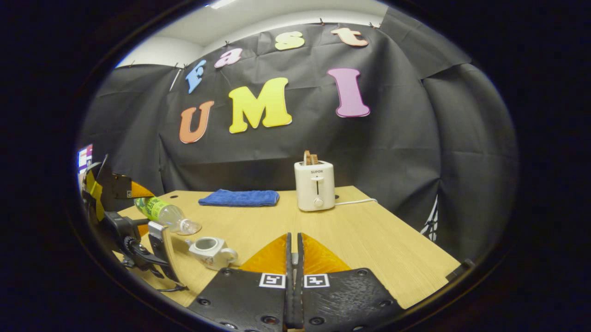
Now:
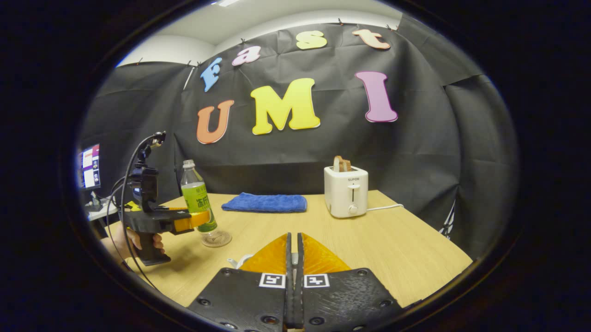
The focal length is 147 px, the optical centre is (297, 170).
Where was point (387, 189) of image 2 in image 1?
[363, 184]
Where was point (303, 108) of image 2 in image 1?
[276, 106]
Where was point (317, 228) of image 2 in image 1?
[284, 221]
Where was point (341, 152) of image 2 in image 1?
[312, 148]
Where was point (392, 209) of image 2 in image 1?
[364, 204]
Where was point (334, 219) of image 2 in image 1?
[302, 212]
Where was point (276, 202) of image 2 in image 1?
[249, 196]
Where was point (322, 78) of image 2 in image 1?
[297, 76]
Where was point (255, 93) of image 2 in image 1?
[233, 93]
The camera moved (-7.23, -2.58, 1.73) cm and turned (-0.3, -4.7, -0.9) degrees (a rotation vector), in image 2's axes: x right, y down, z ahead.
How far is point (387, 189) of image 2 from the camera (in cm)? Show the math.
Same point in image 1: (363, 184)
Lens distortion: too large to triangulate
Depth by eye: about 62.4 cm
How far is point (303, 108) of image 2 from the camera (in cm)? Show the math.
Same point in image 1: (276, 106)
Lens distortion: too large to triangulate
Depth by eye: about 66.2 cm
